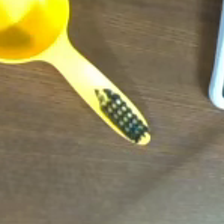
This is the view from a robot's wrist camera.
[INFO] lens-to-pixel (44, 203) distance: 33.2 cm
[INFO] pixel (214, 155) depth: 36.3 cm
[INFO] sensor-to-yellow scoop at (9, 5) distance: 32.0 cm
